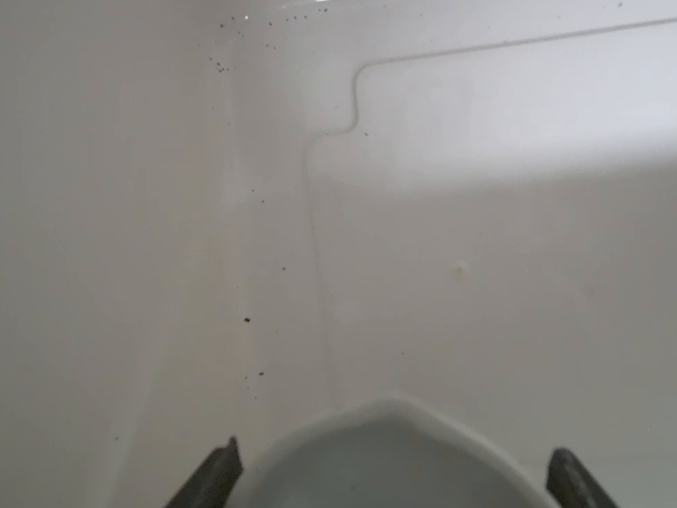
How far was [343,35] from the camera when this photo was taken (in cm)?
14.7

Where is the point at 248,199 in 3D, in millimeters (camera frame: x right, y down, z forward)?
(-31, -19, 168)

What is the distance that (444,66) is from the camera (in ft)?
0.465

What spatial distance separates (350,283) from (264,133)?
57mm

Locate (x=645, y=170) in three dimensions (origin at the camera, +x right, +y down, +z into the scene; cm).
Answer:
(9.8, -2.5, 13.4)

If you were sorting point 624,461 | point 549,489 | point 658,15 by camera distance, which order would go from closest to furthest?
point 549,489 → point 658,15 → point 624,461

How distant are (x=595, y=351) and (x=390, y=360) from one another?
0.070 metres

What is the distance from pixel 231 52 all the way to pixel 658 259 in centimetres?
15.5

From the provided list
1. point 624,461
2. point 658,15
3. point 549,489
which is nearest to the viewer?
point 549,489

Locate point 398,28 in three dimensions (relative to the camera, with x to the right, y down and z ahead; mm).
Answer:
(20, -68, 142)

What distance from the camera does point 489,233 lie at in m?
0.149

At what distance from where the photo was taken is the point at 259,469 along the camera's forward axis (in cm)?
8.4

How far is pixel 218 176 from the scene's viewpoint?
167 millimetres

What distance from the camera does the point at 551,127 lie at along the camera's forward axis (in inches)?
5.42

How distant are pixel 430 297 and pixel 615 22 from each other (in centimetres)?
10.1

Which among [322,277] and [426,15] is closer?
[426,15]

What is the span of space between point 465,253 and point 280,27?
93 mm

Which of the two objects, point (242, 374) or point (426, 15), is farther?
point (242, 374)

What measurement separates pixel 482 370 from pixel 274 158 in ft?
0.327

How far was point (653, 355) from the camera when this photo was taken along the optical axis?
145 millimetres

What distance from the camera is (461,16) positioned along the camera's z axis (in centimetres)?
13.7

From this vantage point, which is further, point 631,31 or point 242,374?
point 242,374

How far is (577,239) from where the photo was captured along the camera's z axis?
5.62 inches
